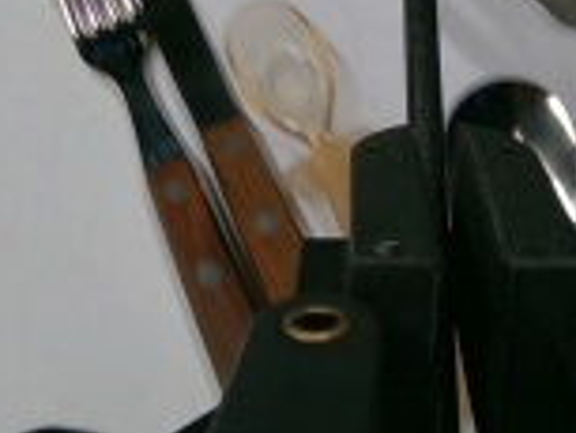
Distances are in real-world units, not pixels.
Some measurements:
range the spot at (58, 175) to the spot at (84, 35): 2.0 in
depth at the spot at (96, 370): 8.1 in
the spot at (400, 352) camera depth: 3.0 in
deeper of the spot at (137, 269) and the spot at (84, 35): the spot at (84, 35)
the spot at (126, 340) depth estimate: 8.2 in
